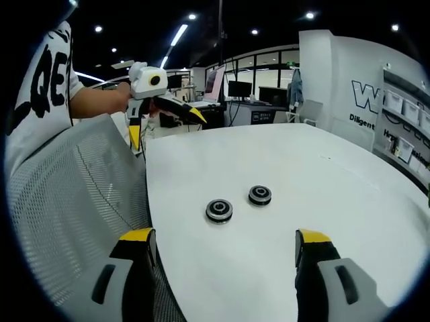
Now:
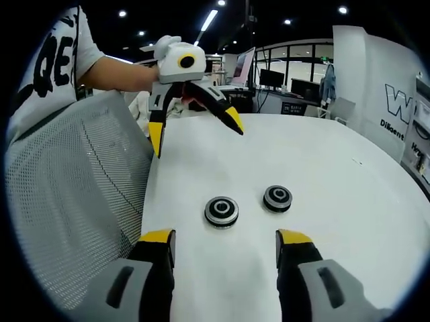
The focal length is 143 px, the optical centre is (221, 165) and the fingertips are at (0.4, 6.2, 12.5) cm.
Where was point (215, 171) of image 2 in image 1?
[200, 177]
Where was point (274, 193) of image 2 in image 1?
[256, 191]
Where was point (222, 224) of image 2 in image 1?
[221, 219]
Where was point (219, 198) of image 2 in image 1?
[216, 201]
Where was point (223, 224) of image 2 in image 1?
[222, 219]
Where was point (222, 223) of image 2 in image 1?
[221, 219]
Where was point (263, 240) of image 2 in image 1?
[256, 229]
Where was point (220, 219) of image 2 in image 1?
[219, 215]
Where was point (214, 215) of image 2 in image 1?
[214, 213]
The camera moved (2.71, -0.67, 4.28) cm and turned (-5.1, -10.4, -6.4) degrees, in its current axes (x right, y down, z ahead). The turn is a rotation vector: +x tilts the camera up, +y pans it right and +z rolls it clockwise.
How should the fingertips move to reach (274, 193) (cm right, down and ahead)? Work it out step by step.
Match in image 1: (256, 191)
Lens distortion: small
Corrected for the turn = (256, 191) rotated by (5.1, 10.4, 6.4) degrees = (282, 185)
Parallax in x = 282 - 274 = 8 px, too small to triangulate
Depth: about 18.8 cm
Right of the camera: about 7.5 cm
Down from the camera: about 4.0 cm
From the fingertips = (right, down, depth) - fingertips = (7.5, 4.0, 18.8) - (0.4, 6.2, 12.5) = (7.1, -2.2, 6.3) cm
Between the fingers? no
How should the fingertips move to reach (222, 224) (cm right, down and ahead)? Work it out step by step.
Match in image 1: (221, 219)
Lens distortion: small
Corrected for the turn = (221, 219) rotated by (5.1, 10.4, 6.4) degrees = (242, 207)
Parallax in x = 242 - 222 = 20 px
Pixels from centre = 242 - 221 = 21 px
Depth = (focal length * move right - pixels from centre * move ahead) / parallax = (143 * 2.71 - 21 * 4.28) / 20 = (387.53 - 89.88) / 20 = 297.65 / 20 = 14.9 cm
Right of the camera: about 0.2 cm
Down from the camera: about 6.6 cm
From the fingertips = (right, down, depth) - fingertips = (0.2, 6.6, 14.9) - (0.4, 6.2, 12.5) = (-0.2, 0.4, 2.4) cm
Between the fingers? no
